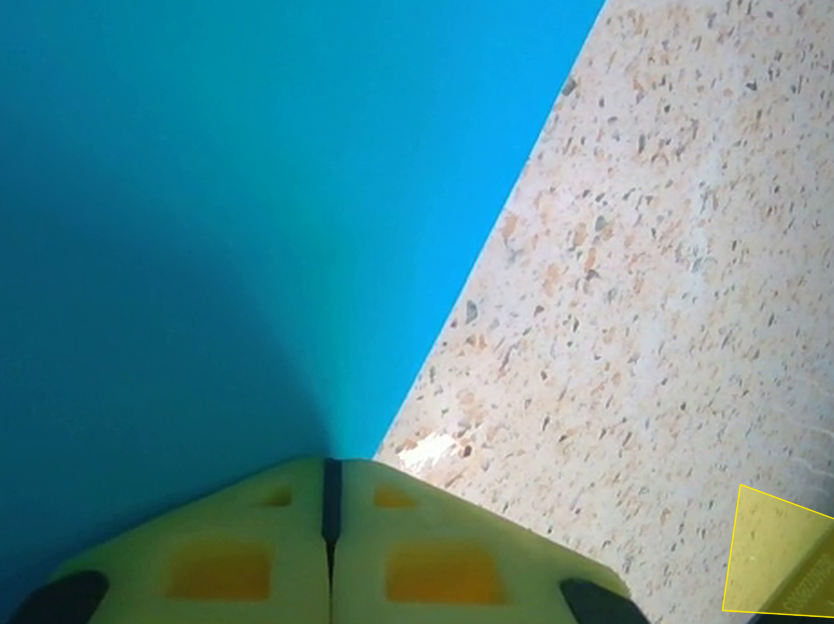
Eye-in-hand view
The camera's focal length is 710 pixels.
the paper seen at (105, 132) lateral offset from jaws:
Left 0.8 in.
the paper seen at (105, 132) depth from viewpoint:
2.5 in.
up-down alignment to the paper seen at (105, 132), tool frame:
Up 2.1 in.
